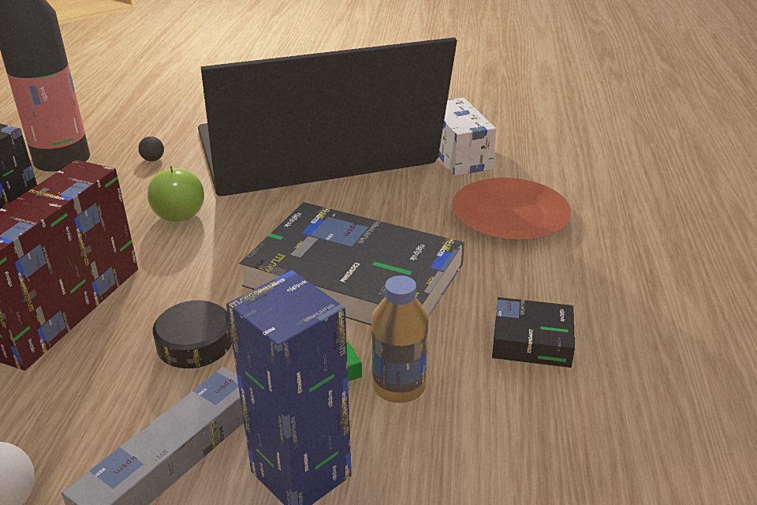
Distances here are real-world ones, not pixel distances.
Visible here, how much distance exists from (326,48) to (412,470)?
113.9 centimetres

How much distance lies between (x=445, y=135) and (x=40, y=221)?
0.62m

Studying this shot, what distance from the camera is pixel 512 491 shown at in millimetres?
715

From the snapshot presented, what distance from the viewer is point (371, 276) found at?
93.0cm

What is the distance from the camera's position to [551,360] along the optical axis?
2.786ft

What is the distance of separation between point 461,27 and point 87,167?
1.09 m

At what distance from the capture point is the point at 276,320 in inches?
23.61

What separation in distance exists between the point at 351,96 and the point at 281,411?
1.918ft

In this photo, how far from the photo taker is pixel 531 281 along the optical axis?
980 millimetres

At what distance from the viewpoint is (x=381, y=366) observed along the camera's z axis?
31.05 inches

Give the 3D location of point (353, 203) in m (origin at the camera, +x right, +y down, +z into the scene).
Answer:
(-0.036, -0.071, 1.136)

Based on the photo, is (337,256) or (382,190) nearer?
(337,256)

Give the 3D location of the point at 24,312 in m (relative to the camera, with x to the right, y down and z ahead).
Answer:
(-0.379, 0.064, 0.828)

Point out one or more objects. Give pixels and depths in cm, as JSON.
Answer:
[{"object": "laptop", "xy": [325, 114], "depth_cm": 110.0}, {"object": "book", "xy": [354, 258], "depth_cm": 96.1}]

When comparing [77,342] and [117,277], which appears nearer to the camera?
[77,342]

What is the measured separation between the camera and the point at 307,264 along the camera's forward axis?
950 mm

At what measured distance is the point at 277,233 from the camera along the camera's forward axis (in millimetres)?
1008

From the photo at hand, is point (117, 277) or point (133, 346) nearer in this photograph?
point (133, 346)
